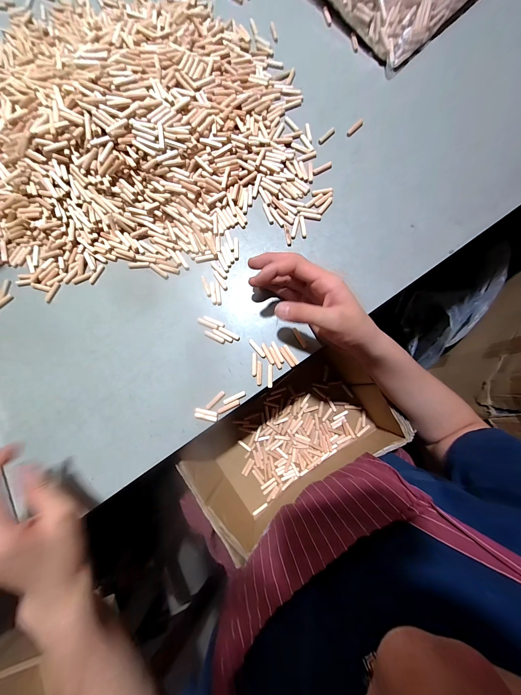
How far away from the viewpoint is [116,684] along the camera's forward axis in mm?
258

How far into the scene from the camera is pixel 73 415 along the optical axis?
1.114 ft

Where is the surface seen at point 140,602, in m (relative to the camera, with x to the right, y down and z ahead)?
(-0.407, 0.868, 0.872)

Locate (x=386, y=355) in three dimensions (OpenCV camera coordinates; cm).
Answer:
(14.7, 0.9, 30.0)

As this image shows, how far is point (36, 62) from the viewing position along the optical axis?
1.151 ft

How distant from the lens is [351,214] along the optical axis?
1.191 feet

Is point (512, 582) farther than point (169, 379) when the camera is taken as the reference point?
No

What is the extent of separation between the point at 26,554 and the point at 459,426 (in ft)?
1.637

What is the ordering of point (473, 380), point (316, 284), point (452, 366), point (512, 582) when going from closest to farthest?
point (512, 582) < point (316, 284) < point (473, 380) < point (452, 366)

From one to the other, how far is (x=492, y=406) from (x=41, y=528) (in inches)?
27.10

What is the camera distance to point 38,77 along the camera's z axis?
0.332m

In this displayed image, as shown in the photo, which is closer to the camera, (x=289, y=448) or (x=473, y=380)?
(x=289, y=448)

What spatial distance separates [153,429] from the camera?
33.0cm

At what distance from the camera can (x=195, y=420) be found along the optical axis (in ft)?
1.075

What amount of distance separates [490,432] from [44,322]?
1.961ft

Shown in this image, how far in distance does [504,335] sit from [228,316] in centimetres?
60.1

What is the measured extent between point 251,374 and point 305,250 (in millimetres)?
184

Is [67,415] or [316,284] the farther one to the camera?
[67,415]

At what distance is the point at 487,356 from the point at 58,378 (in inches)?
30.93

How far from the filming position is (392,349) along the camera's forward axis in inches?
11.92

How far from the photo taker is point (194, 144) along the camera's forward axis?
0.338m

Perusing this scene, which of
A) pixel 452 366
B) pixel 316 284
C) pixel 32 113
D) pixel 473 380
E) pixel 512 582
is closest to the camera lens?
pixel 512 582

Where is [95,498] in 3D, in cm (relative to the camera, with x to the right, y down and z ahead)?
(-20.7, 18.9, 32.3)
